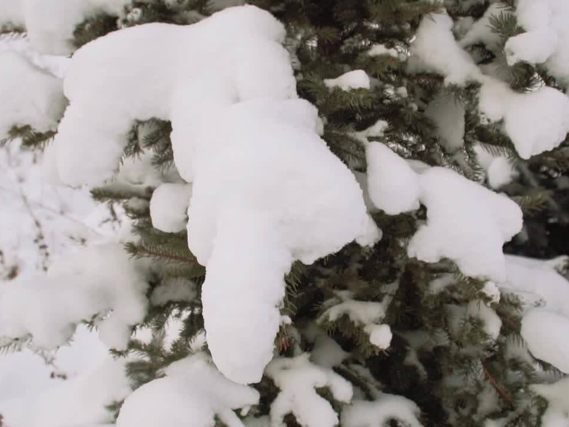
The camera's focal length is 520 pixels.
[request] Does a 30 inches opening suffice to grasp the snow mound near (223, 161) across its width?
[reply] Yes
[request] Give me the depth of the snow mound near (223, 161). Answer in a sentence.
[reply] I'd estimate 27.3 inches.
